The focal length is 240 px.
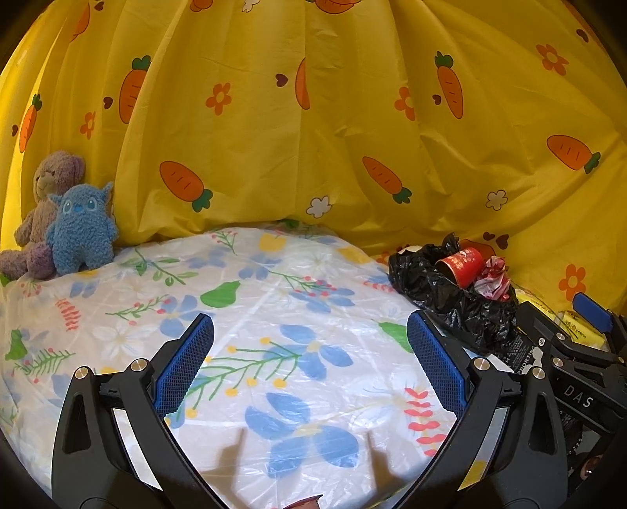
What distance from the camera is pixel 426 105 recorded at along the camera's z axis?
49.8 centimetres

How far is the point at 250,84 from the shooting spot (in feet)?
1.364

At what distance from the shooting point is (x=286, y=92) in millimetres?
428

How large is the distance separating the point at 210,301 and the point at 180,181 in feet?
1.155

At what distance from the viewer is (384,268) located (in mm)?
503

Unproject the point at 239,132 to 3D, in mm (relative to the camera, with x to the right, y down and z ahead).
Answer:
(-157, -260, 470)

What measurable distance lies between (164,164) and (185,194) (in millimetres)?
99

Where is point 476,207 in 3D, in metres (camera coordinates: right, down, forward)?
(0.440, -0.112, 0.513)

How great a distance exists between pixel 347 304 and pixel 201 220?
424 mm

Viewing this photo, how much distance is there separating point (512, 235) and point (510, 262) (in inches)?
2.83

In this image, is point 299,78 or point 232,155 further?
point 232,155

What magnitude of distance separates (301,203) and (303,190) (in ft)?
0.109

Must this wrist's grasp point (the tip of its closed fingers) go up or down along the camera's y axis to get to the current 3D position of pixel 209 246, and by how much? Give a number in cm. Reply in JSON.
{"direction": "up", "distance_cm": 4.1}

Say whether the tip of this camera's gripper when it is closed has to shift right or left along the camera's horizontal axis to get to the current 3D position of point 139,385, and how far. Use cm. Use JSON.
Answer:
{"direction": "left", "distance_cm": 5.4}

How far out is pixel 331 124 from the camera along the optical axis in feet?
1.911

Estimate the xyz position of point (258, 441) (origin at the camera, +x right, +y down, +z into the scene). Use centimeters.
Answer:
(-4.4, 16.3, 15.0)

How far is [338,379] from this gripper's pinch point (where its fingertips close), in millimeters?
147

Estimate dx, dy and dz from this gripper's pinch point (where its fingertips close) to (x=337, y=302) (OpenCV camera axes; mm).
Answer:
(43, 50, 247)

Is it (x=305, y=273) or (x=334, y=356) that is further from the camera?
(x=305, y=273)

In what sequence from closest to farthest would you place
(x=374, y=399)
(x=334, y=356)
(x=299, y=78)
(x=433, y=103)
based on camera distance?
(x=374, y=399)
(x=334, y=356)
(x=299, y=78)
(x=433, y=103)

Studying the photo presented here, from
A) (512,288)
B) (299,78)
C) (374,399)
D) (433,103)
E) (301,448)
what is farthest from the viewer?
(433,103)

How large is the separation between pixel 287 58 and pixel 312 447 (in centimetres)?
62.9

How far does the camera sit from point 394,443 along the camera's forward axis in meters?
0.149

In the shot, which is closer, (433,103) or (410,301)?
(410,301)

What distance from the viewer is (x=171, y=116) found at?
0.440 meters

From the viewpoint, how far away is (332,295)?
0.396m

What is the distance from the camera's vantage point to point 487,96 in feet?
1.128
